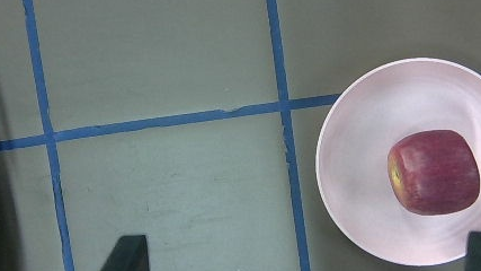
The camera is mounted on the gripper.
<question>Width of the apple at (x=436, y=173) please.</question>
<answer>7.7 cm</answer>
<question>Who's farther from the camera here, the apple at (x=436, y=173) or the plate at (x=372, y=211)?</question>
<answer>the plate</answer>
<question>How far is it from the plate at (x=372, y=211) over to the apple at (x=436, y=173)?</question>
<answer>9.6 cm</answer>
